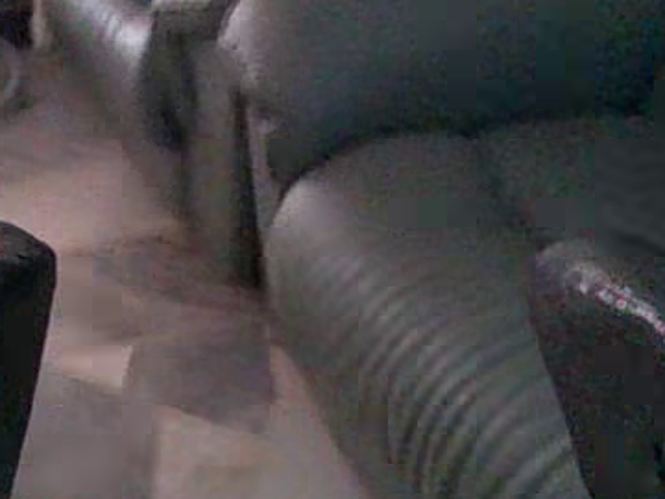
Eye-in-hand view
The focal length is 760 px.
Distance of the spot at (202, 4) from the lens? Reply in plain English. The estimated depth of the spot at (202, 4) from the camera is 37.8 inches.
Distance of the spot at (641, 12) from the lens? Reply in plain English. The estimated depth of the spot at (641, 12) from the camera is 36.3 inches.
Distance of the spot at (414, 322) from the lens? Reply in plain English. The estimated depth of the spot at (414, 322) from the camera is 23.7 inches.
Distance of the spot at (292, 431) from the lens? Reply in plain English. The estimated depth of the spot at (292, 431) from the camera is 42.1 inches.
Distance of the spot at (425, 433) from the lens? Reply in plain English. The estimated depth of the spot at (425, 433) from the camera is 22.8 inches.
